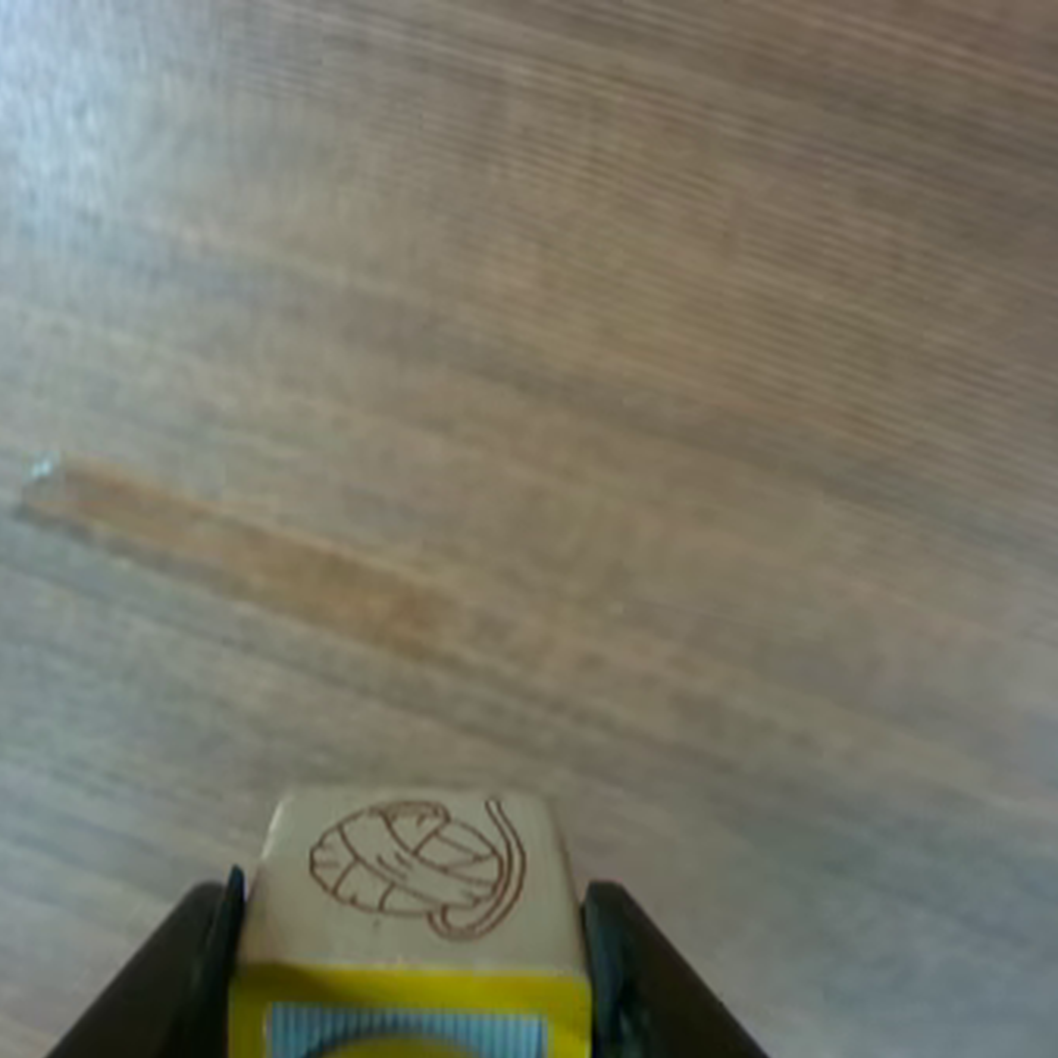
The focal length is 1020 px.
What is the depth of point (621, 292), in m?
0.181
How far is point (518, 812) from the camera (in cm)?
10.2
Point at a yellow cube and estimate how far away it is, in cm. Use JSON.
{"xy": [411, 968], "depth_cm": 7.8}
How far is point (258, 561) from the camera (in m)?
0.204
